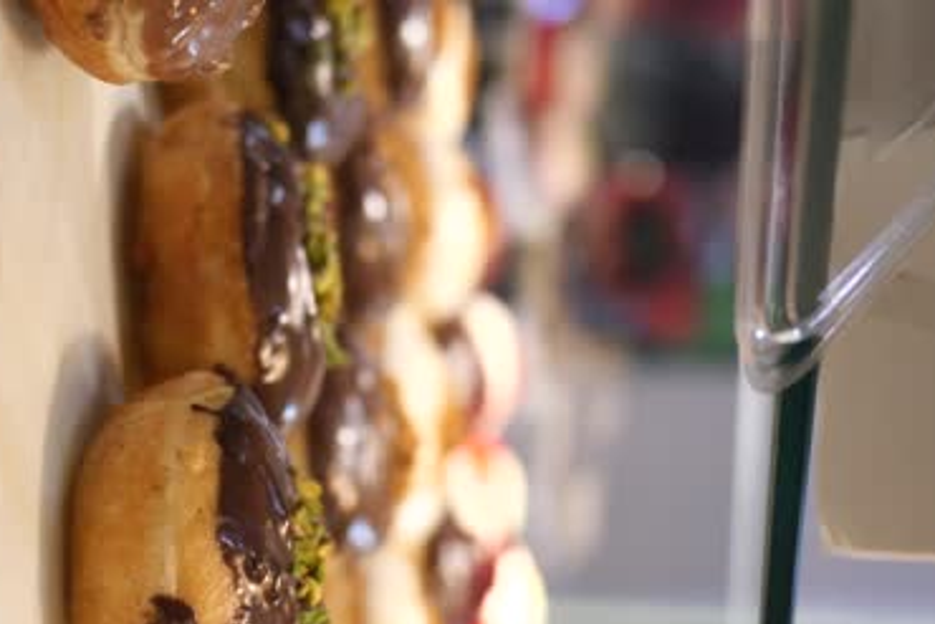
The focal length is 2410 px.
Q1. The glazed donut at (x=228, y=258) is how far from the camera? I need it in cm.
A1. 62.5cm

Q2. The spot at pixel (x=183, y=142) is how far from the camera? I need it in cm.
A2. 64.2cm

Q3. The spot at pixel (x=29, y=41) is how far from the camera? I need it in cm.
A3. 54.7cm

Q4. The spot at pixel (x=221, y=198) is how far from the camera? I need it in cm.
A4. 62.7cm

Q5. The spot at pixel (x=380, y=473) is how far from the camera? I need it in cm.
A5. 78.8cm

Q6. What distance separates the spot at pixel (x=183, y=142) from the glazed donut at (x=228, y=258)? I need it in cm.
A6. 3.8cm

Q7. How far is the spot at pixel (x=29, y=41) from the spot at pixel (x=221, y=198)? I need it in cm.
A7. 9.4cm

